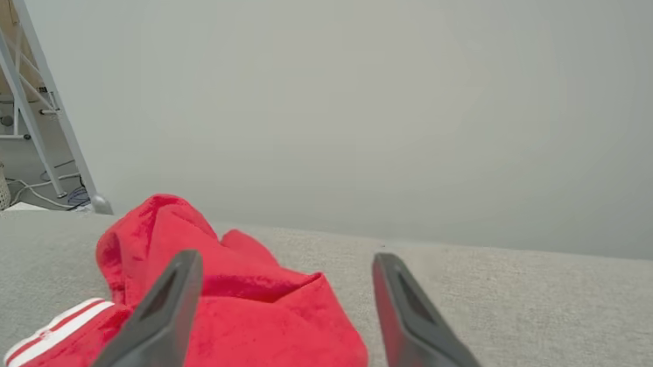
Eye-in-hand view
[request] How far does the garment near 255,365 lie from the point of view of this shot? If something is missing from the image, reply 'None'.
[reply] Approx. 20.9 cm
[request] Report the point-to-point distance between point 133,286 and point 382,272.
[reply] Approx. 27.5 cm
